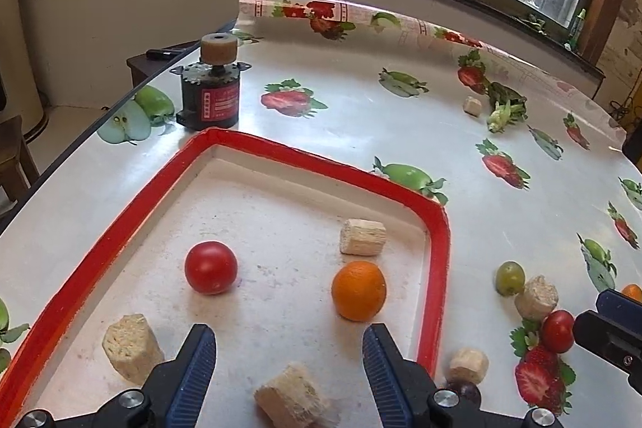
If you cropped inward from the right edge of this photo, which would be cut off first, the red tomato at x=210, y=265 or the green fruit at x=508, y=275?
the green fruit
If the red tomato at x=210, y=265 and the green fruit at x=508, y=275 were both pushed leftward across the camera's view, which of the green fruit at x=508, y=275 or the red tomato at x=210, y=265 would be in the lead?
the red tomato
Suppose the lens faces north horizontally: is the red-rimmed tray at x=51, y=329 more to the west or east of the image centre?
west
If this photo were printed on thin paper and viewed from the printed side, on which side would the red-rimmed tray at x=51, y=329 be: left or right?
left
